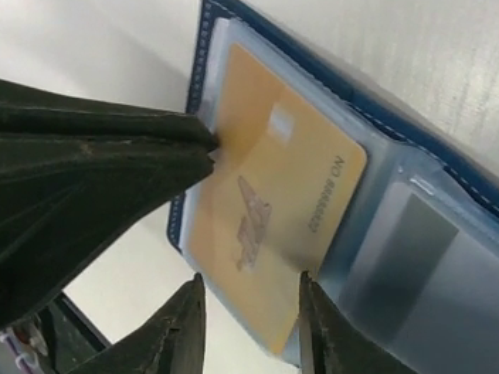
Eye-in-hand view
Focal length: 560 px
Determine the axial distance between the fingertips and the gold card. Only counting the approach direction, the gold card is forward of the fingertip plane by 2.4 cm.
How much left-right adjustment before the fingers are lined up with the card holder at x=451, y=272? The off-center distance of the card holder at x=451, y=272 from the gripper centerline is 4.4 cm to the right.
